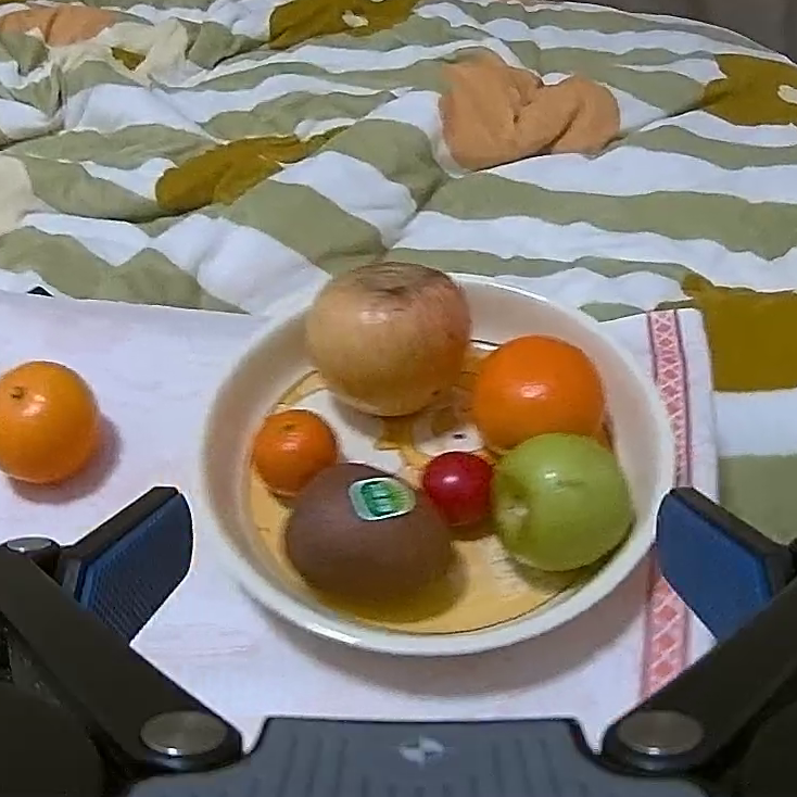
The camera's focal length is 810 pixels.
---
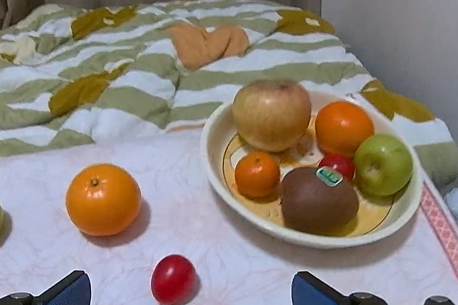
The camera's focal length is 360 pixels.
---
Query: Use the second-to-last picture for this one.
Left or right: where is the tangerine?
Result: right
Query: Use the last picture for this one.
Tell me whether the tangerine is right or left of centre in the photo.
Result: left
